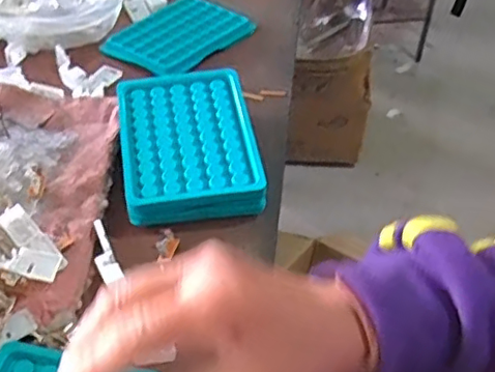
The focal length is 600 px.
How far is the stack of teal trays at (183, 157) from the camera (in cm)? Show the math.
Opposite edges: (185, 73), (201, 221)
Physical span: about 11.2 cm
Span in the image = sqrt((201 - 185)^2 + (221 - 73)^2) = 149 px
Depth = focal length * physical span / span in the image = 600 * 11.2 / 149 = 45.1 cm
